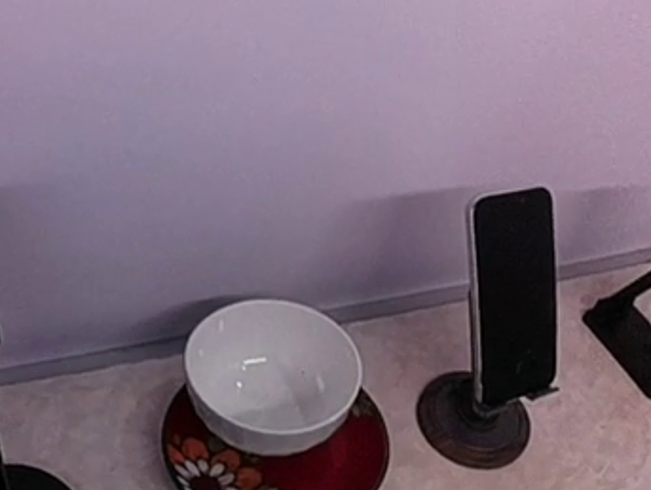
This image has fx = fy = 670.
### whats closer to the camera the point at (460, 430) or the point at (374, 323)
The point at (460, 430)

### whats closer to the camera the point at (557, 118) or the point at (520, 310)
The point at (520, 310)

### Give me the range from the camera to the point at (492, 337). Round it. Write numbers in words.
Seventeen inches

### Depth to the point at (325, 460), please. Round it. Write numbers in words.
Eighteen inches

